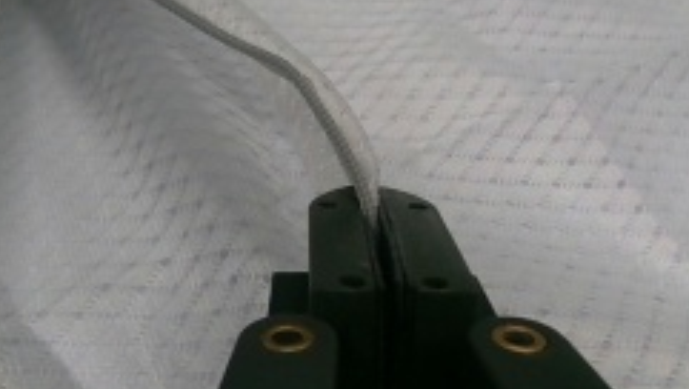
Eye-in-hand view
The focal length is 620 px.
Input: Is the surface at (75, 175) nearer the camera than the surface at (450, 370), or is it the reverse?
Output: surface at (450, 370)
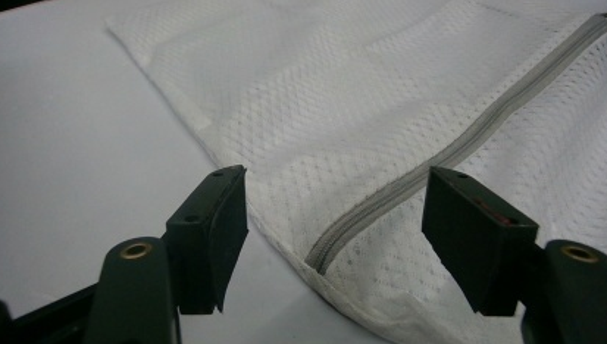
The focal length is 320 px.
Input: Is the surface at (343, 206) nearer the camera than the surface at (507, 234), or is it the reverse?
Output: surface at (507, 234)
